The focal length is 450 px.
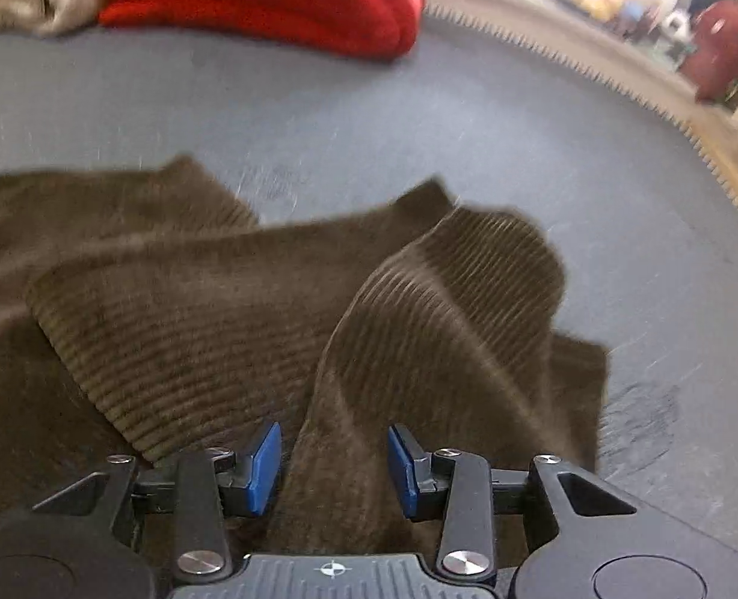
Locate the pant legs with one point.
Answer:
[230,308]

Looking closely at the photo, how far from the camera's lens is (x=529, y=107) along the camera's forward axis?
2.273ft

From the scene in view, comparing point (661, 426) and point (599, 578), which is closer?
point (599, 578)

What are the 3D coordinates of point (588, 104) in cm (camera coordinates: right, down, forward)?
(47.8, -43.0, 82.9)

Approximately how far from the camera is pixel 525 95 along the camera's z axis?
736 millimetres

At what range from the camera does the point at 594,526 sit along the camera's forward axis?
62 mm

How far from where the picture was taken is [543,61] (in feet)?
3.27

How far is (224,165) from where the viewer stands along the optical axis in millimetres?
397

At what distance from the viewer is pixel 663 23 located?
94.0cm

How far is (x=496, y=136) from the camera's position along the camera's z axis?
1.868 feet

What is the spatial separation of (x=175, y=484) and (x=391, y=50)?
2.416 feet

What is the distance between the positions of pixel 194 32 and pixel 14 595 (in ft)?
2.90

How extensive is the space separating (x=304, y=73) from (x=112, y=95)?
271 millimetres

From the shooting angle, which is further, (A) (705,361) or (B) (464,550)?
(A) (705,361)

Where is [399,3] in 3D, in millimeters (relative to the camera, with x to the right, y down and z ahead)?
(54, -465, 593)

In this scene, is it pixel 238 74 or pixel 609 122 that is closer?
pixel 238 74

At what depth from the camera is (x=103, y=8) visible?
625mm

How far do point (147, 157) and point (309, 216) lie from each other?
0.597 feet
